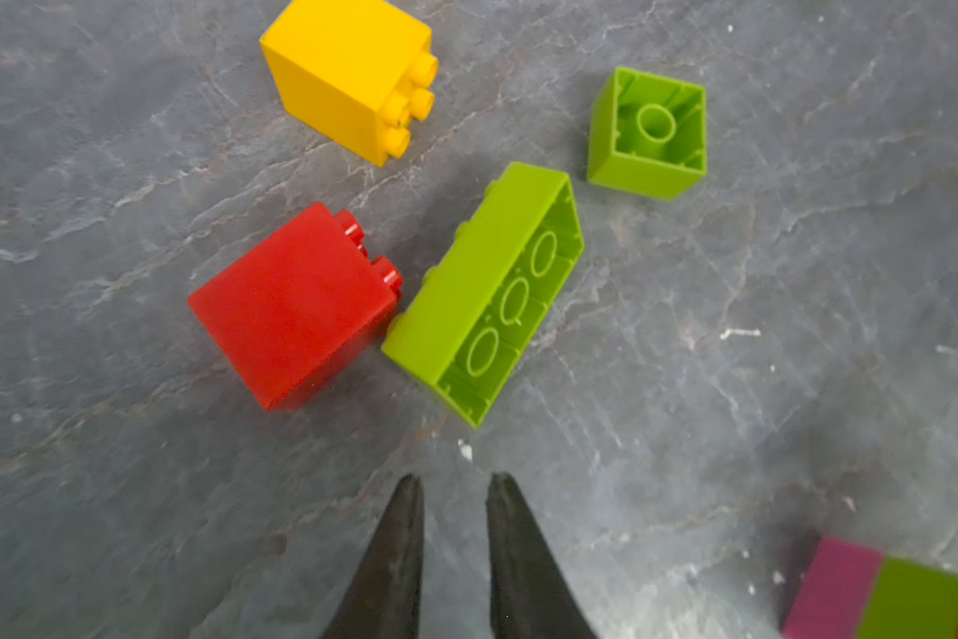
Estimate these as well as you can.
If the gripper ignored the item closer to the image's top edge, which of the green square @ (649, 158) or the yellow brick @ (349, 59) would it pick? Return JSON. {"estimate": "the green square"}
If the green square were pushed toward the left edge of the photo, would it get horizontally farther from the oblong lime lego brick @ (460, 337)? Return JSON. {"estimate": "no"}
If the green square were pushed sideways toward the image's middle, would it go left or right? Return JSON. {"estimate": "left"}
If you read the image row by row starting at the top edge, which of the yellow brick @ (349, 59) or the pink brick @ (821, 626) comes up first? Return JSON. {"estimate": "the yellow brick"}
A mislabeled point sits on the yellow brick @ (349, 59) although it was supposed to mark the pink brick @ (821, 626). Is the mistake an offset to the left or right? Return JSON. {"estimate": "left"}
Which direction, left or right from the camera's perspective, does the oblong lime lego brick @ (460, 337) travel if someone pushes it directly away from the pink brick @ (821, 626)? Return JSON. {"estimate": "left"}
